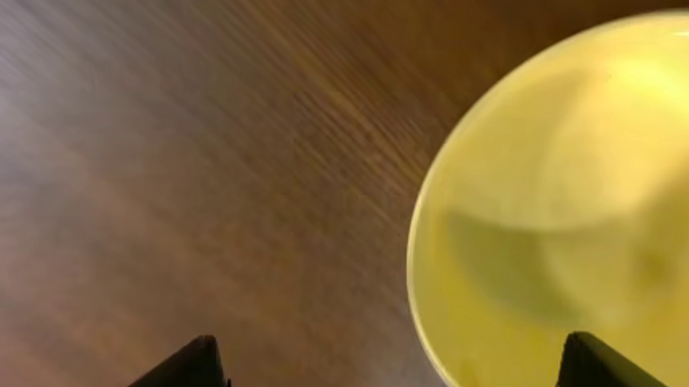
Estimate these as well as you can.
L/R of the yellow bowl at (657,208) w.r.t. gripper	right
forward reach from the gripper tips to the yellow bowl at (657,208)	8.3cm
